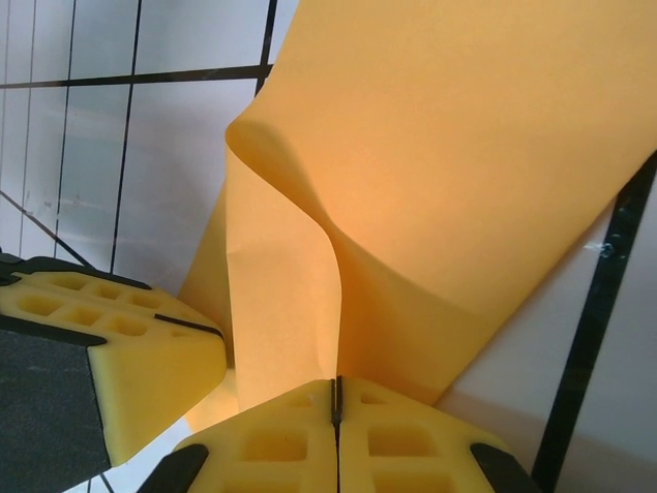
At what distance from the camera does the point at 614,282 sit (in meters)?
0.064

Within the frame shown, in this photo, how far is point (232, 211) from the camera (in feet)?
0.387

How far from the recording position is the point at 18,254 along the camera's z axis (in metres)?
0.347

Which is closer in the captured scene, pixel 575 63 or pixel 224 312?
pixel 575 63

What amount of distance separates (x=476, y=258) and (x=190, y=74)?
0.422 ft

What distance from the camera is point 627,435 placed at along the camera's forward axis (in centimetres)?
6.3

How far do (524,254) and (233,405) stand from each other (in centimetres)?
10.2

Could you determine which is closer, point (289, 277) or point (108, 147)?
point (289, 277)

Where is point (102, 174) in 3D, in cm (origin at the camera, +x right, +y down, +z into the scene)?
(-11.9, -3.8, 21.4)

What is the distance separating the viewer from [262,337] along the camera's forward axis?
4.39 inches

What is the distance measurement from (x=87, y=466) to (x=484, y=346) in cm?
10.4

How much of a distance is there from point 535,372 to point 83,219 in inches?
9.64

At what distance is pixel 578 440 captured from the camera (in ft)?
0.220

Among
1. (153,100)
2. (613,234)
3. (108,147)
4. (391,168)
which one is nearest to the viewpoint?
(613,234)

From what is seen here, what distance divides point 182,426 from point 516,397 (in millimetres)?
130

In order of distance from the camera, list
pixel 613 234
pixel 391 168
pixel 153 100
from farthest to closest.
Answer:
pixel 153 100
pixel 391 168
pixel 613 234

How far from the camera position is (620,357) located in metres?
0.063

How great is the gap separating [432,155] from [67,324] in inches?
3.97

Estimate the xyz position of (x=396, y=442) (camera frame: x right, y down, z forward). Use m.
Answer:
(0.012, 0.035, 0.071)

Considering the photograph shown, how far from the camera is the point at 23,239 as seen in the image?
33.5 cm

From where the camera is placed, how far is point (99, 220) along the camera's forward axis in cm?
21.6

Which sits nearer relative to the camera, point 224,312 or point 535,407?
point 535,407

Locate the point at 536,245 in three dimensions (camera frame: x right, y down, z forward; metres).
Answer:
(0.037, 0.000, 0.072)
